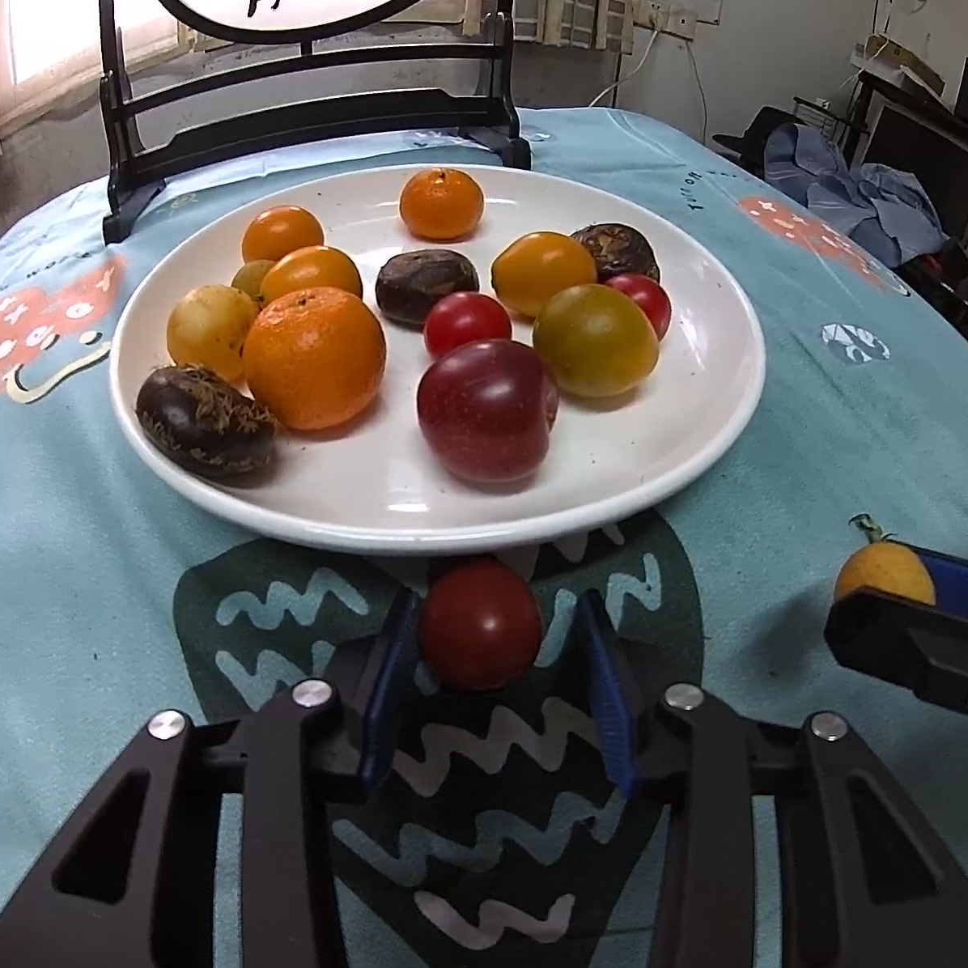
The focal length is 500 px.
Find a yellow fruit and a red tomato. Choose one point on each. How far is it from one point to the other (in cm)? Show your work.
Yellow fruit: pixel (893, 569), depth ≈ 8.1 cm
Red tomato: pixel (466, 317), depth ≈ 15.7 cm
Gap across the image ≈ 12.0 cm
Depth gap = 15.7 − 8.1 = 7.6 cm
Straight-line distance = √(gap across the image² + depth gap²) = √(12.0² + 7.6²) = 14.2 cm
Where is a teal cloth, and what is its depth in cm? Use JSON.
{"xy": [165, 605], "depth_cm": 11.4}
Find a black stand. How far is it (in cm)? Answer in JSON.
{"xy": [485, 116], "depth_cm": 37.7}
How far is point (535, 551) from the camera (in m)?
0.141
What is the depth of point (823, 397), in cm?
19.8
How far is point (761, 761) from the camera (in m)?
0.063
